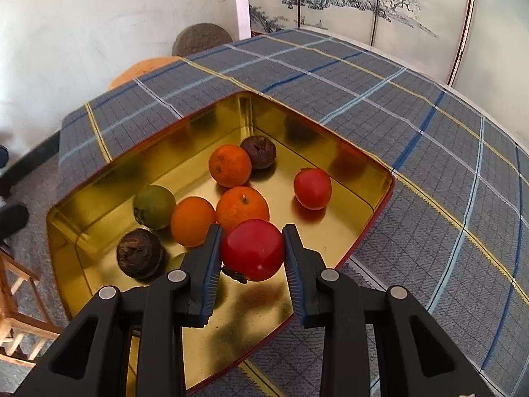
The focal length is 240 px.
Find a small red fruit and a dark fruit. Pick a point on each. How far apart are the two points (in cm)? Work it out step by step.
Small red fruit: pixel (311, 182), depth ≈ 18.0 cm
Dark fruit: pixel (260, 148), depth ≈ 21.5 cm
Offset across the image ≈ 4.9 cm
Depth offset = 21.5 − 18.0 = 3.5 cm
Distance = √(offset across the image² + depth offset²) = √(4.9² + 3.5²) = 6.0 cm
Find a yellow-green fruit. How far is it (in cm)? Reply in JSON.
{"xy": [154, 203], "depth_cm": 16.9}
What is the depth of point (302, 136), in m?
0.214
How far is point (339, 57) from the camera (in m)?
0.419
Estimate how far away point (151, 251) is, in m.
0.151
